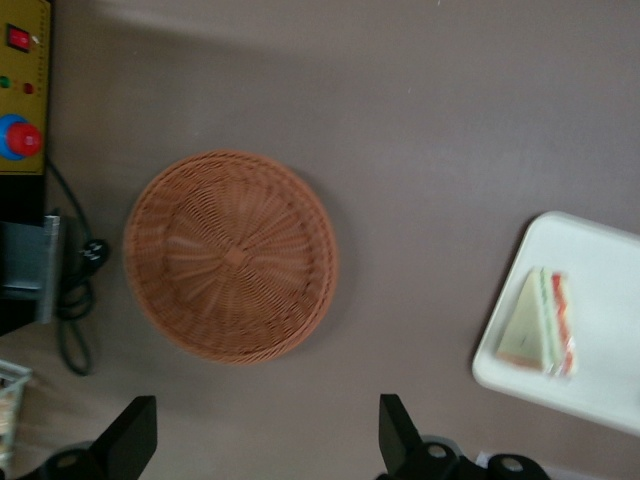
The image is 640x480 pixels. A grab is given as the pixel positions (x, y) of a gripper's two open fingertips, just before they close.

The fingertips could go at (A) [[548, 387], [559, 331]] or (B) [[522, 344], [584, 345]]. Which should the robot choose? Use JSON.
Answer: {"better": "B", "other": "slips"}

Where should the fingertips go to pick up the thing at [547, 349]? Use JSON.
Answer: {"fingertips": [[522, 347], [582, 341]]}

